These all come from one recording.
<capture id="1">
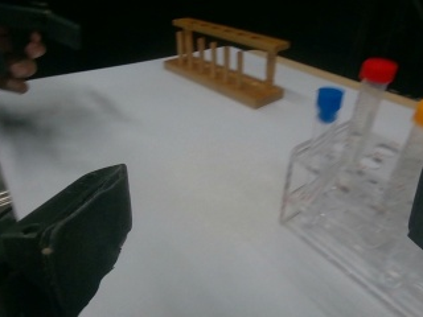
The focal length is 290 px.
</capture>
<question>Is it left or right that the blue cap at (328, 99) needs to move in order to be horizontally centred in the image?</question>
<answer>Left.</answer>
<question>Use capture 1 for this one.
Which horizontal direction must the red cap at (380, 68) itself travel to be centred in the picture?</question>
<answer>Left.</answer>
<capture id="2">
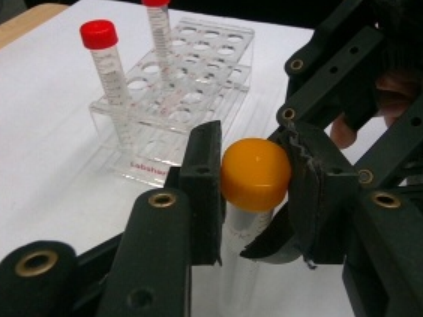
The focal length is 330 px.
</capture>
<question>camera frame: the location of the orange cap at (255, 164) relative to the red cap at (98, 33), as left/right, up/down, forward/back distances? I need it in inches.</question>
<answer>Right: 3.3 inches / down: 2.7 inches / back: 4.1 inches.</answer>
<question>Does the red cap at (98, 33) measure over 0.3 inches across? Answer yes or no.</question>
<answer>Yes.</answer>
